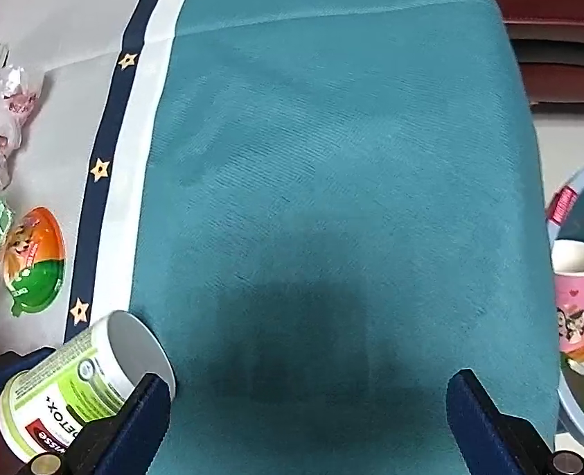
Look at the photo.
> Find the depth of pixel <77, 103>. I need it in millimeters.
Approximately 277mm.
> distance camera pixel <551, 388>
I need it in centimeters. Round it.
Approximately 17cm.
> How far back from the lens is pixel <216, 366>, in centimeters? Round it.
Approximately 20cm.
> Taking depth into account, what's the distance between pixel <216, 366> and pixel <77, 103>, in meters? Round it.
Approximately 0.22m.
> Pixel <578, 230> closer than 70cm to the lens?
Yes.
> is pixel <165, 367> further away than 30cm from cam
No.
